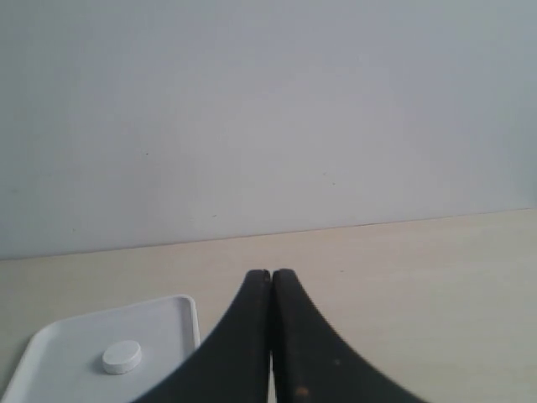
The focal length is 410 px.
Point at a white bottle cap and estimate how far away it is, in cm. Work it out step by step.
Pixel: (122, 357)
Edge pixels: (103, 360), (141, 354)
Apparent size = √((141 - 103)² + (360 - 354)²) = 38 px
Physical size ≈ 3.9 cm
Depth = focal length × physical size / apparent size = 410 × 3.9 / 38 = 42.1 cm
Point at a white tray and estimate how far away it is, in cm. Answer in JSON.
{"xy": [60, 369], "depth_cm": 45.4}
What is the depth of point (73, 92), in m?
0.634
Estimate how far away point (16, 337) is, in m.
0.523
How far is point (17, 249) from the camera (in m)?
0.735
